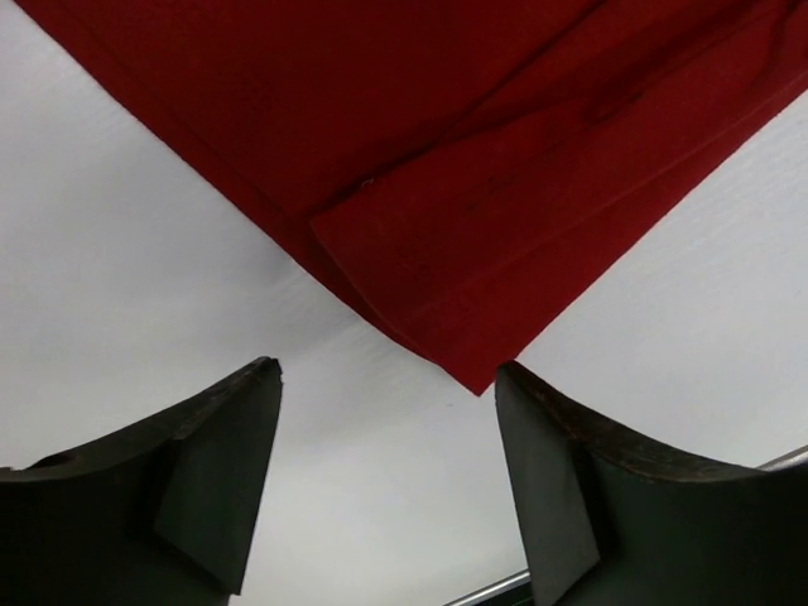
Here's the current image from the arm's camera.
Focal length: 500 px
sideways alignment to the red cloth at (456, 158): 20 mm to the right
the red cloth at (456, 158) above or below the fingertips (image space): above
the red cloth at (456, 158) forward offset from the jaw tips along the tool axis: 41 mm
